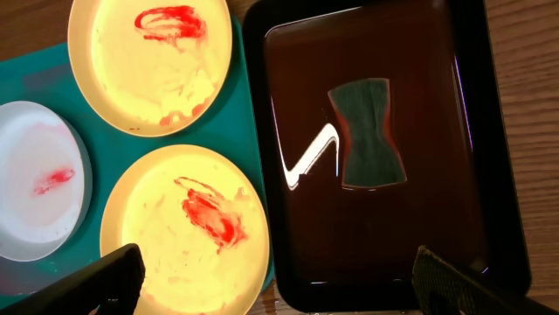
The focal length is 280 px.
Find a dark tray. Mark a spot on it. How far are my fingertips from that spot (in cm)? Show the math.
Where the fingertips would meet: at (276, 260), depth: about 9.5 cm
Dark tray: at (297, 236), depth: about 27.4 cm
Ahead = object depth - fingertip depth = 27.4 - 9.5 = 17.9 cm
Right of the fingertips: about 2.0 cm
Down from the fingertips: about 4.3 cm
Straight-line distance = sqrt(ahead^2 + right^2 + down^2) = sqrt(17.9^2 + 2.0^2 + 4.3^2) = 18.5 cm
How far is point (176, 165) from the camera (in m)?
0.298
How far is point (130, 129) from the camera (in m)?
0.300
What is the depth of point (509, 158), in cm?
21.3
